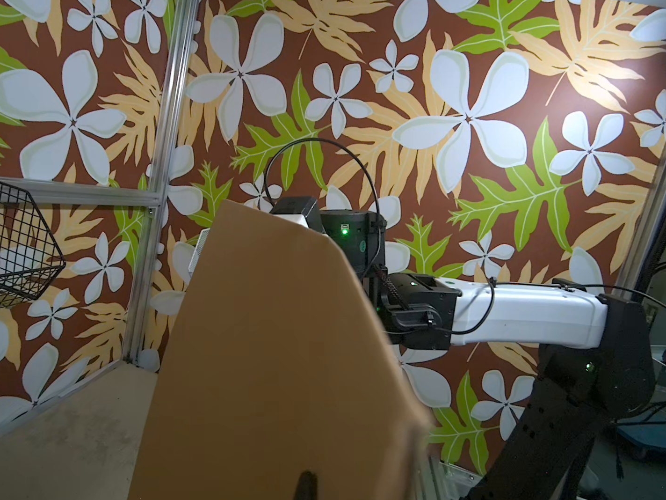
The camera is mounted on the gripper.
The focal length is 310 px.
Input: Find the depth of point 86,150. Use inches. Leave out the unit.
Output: 21.5
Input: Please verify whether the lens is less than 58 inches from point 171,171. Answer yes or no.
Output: Yes
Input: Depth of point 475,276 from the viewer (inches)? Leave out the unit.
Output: 26.1
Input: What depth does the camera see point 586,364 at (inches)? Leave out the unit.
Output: 14.9
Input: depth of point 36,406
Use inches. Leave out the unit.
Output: 22.8
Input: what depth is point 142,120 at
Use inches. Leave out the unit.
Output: 25.9
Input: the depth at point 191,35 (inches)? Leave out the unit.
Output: 27.4
